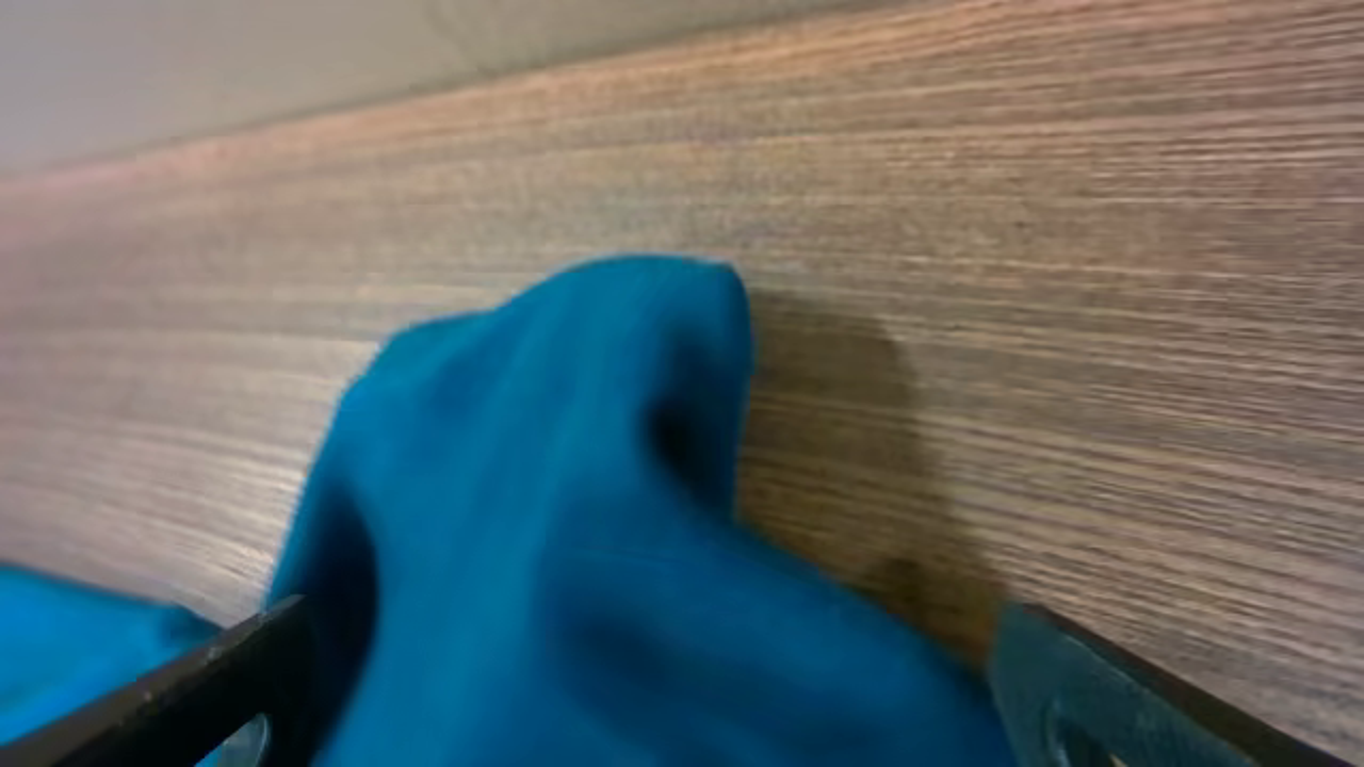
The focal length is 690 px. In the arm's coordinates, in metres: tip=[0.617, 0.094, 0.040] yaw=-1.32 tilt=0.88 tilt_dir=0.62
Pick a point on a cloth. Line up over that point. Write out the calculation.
Cloth: at (570, 625)
Spot straight below the gripper: (750, 639)
Gap right in the image: about -0.035 m
Gap up in the image: about 0.003 m
Image right, in the arm's axes = (cos(yaw), sin(yaw)) = (cos(-1.32), sin(-1.32)) = (0.248, -0.969)
Image up, in the arm's axes = (-sin(yaw), cos(yaw)) = (0.969, 0.248)
Move = gap right * image right + gap up * image up = -0.035 * (0.248, -0.969) + 0.003 * (0.969, 0.248) = (-0.006, 0.035) m
Target = tip + move = (0.617, 0.094) + (-0.006, 0.035) = (0.611, 0.129) m
Distance to move = sqrt((-0.006)^2 + 0.035^2) = 0.036 m
Lined up to begin with (within 0.02 m)? 0.036 >= 0.02, so no
